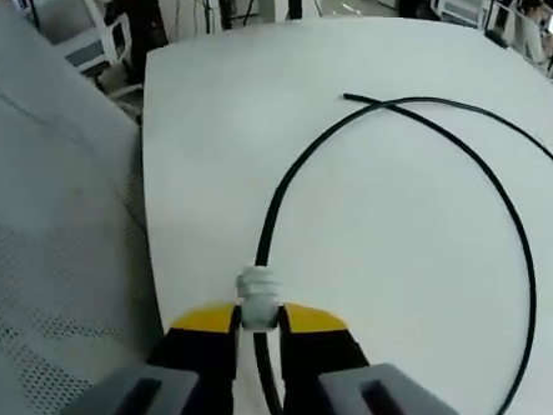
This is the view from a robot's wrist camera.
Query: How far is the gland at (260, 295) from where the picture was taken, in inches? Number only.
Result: 4.6
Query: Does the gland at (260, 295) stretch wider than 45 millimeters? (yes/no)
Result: No
